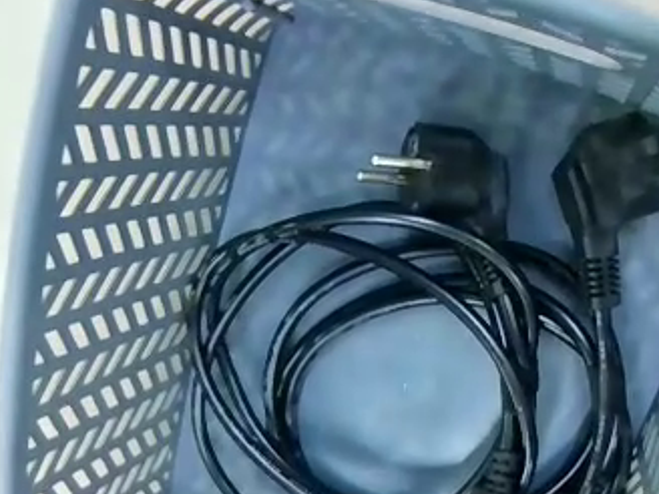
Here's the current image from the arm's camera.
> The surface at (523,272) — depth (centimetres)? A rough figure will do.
28 centimetres.
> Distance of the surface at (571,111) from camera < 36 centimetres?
Yep.
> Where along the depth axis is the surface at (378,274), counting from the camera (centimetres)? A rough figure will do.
30 centimetres.
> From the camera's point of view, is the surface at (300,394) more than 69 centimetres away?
Nope.
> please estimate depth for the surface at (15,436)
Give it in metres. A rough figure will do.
0.23 metres.
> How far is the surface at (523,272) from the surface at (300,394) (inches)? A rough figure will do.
5 inches.
